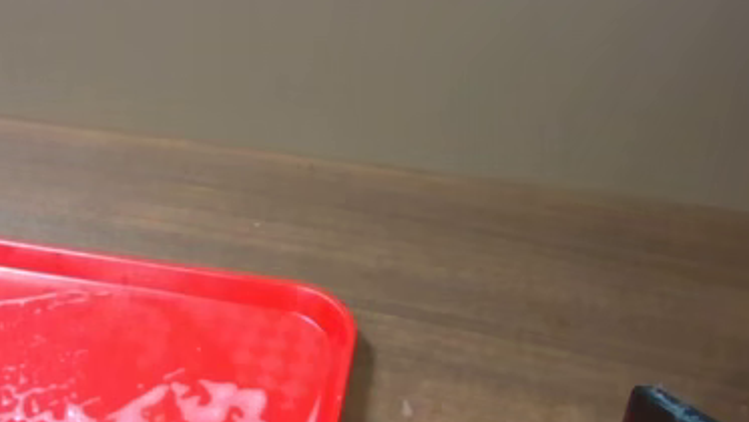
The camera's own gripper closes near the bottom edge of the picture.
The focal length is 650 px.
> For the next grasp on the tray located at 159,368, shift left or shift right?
From what I can see, left.
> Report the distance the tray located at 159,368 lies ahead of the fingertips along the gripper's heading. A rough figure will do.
The tray located at 159,368 is 0.22 m ahead.
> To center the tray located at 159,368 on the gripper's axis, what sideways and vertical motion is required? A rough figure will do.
You'd move 0.08 m to the left and 0.18 m down.
